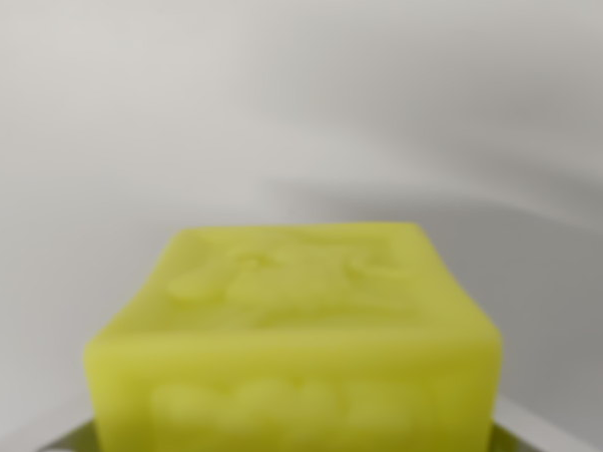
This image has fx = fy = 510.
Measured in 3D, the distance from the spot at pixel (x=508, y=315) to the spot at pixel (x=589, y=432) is 64 mm.
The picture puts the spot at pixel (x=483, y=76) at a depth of 168 mm.
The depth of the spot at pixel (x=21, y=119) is 171 mm.
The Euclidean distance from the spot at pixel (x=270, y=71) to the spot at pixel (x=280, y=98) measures 9 mm.
